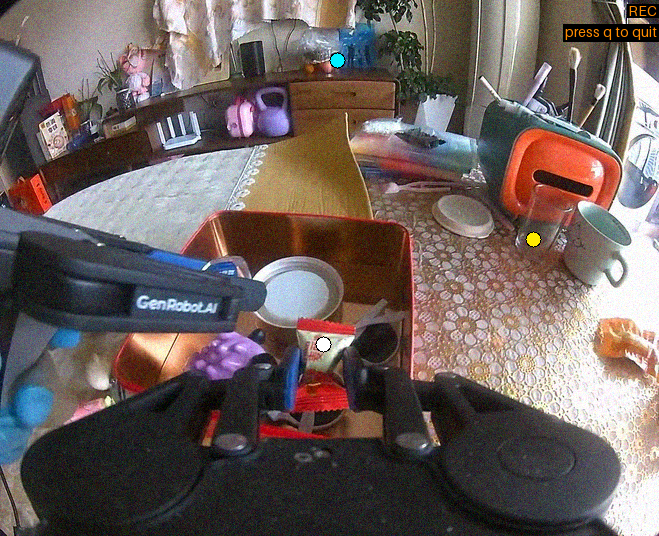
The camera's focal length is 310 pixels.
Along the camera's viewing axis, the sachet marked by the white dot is 143 mm out.
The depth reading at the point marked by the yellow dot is 294 mm.
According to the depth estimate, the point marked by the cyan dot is 1281 mm from the camera.
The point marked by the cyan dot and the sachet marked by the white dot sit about 1629 mm from each other.
